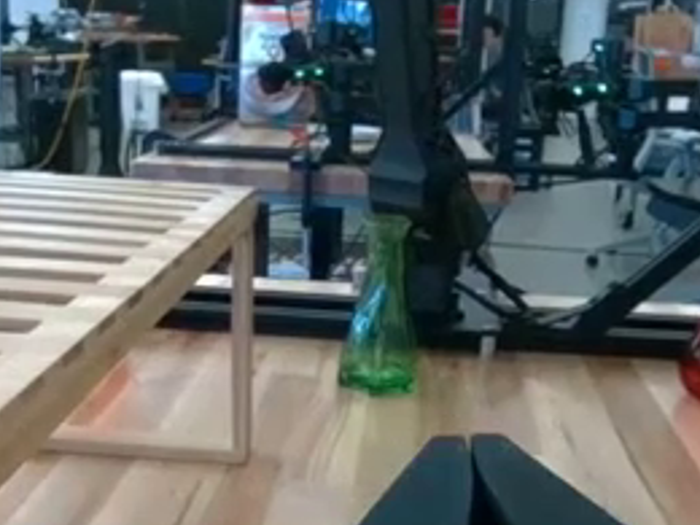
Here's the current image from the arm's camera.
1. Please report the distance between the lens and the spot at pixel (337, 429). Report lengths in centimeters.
about 59 cm
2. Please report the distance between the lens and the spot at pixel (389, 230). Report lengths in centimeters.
about 69 cm
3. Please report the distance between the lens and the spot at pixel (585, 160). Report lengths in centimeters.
about 196 cm
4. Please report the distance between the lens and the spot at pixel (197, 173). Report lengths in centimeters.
about 178 cm
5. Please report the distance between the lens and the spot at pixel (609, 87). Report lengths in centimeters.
about 192 cm
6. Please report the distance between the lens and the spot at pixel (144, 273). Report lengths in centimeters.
about 32 cm
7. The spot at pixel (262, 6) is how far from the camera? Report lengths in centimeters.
about 244 cm
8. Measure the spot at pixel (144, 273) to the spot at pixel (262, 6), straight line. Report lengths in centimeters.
about 224 cm
